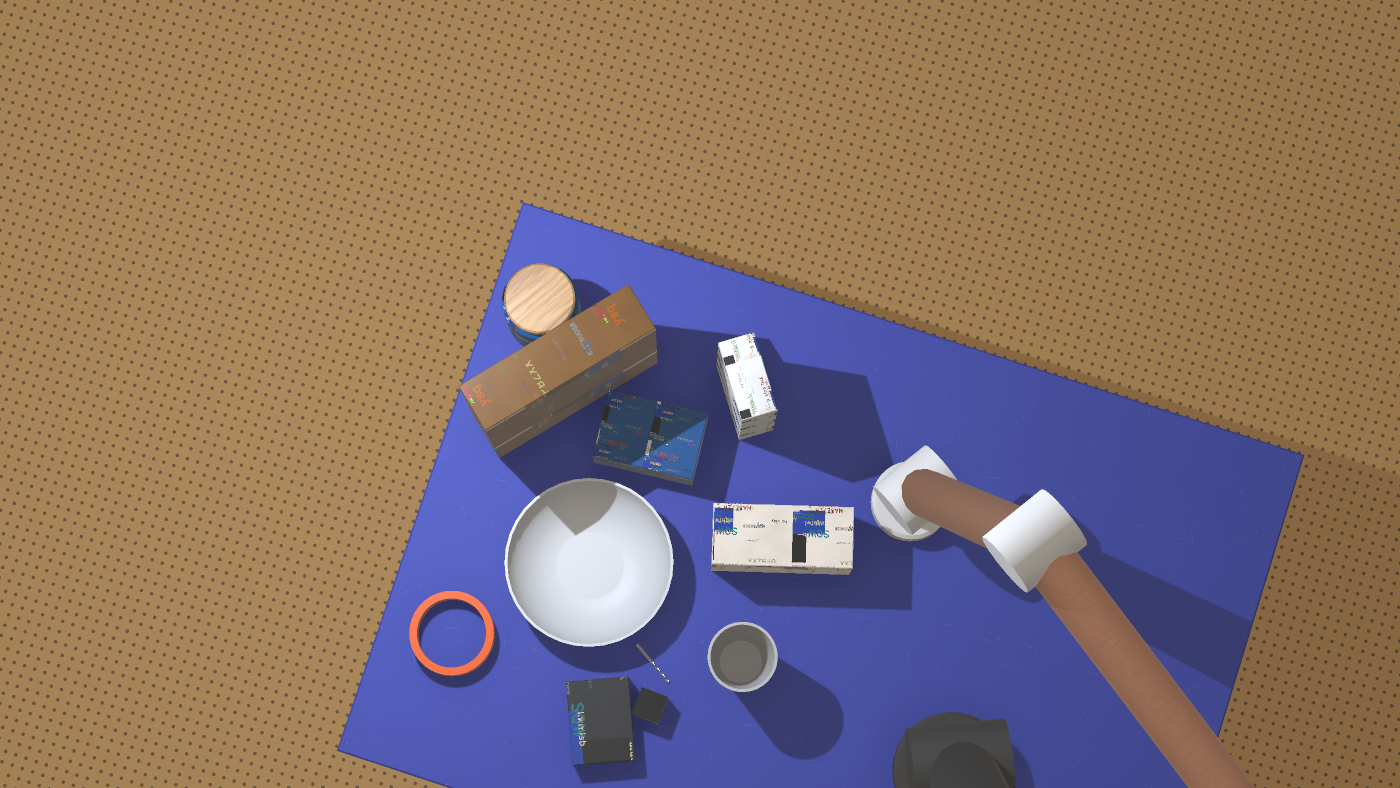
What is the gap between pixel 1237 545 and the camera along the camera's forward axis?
143.57 inches

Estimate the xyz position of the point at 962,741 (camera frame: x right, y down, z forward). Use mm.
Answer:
(275, 364, 3446)

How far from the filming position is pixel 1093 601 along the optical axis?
3.033 meters

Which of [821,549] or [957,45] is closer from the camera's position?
[821,549]

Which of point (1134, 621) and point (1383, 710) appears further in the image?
point (1383, 710)

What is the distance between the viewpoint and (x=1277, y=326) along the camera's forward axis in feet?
14.087

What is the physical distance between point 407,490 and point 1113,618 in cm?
144.1

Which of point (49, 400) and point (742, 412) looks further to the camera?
point (49, 400)

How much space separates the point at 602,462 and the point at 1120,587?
23.23 inches

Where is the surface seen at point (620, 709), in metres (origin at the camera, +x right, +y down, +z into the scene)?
(-0.087, 0.345, 3.589)

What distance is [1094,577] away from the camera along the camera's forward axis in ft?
9.992

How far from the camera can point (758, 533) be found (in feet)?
11.661

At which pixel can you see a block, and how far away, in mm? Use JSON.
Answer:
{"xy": [650, 705], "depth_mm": 3589}

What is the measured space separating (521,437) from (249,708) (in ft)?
2.664

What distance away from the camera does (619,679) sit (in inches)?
141.46

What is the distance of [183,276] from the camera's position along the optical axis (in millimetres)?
4294

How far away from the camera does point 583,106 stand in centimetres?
432.7

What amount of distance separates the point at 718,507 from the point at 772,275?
795 millimetres
